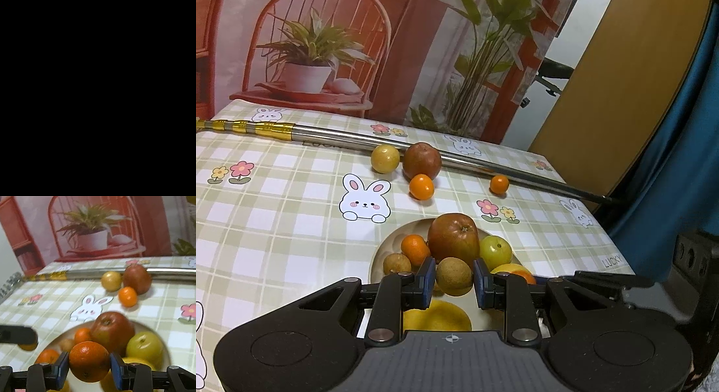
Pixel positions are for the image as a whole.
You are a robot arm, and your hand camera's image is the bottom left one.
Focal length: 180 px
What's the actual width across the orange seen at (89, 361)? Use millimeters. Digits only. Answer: 29
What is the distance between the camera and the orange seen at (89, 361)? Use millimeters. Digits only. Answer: 117
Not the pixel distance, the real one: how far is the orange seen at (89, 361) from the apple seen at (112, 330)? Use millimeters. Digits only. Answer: 115
